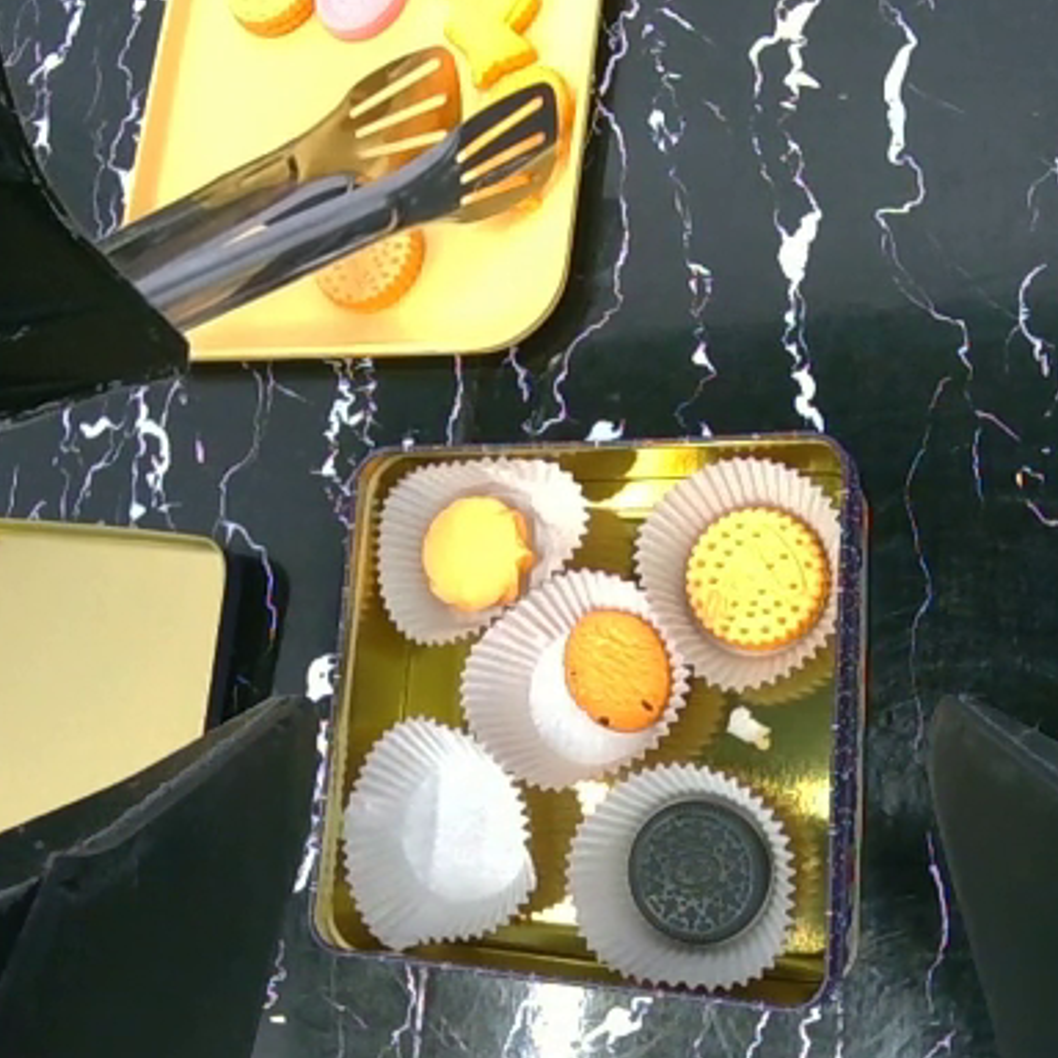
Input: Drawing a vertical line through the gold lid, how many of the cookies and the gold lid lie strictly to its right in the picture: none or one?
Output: one
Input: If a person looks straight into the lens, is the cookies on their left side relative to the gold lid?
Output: yes
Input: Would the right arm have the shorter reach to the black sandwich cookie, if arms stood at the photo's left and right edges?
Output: yes
